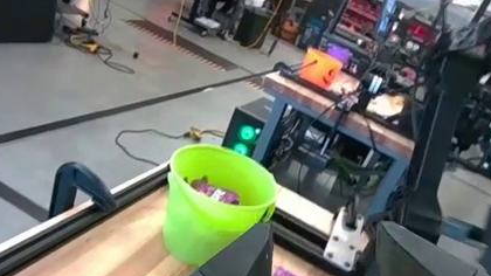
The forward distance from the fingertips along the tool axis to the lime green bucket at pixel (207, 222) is 0.30m.
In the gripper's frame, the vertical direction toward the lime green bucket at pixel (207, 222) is down.
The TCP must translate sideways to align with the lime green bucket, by 0.11m to the left.
